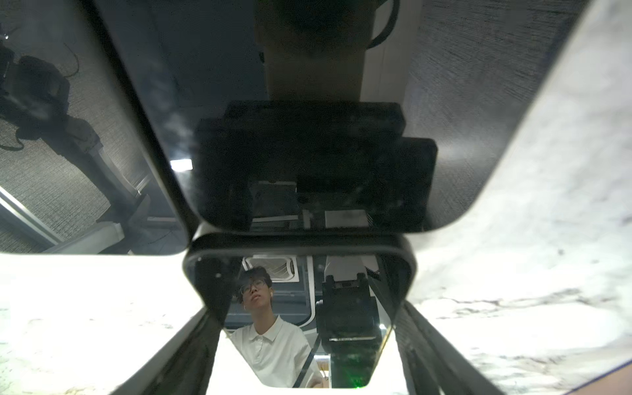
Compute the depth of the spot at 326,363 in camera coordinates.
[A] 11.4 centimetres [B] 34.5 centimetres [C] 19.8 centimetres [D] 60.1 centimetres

A

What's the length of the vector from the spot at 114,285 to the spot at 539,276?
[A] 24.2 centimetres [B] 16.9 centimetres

B

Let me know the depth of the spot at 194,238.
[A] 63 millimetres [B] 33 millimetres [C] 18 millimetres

A

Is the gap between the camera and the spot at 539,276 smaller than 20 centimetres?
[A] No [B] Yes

B

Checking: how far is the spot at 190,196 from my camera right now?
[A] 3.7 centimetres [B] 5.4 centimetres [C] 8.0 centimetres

B

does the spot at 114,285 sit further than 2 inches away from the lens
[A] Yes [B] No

A

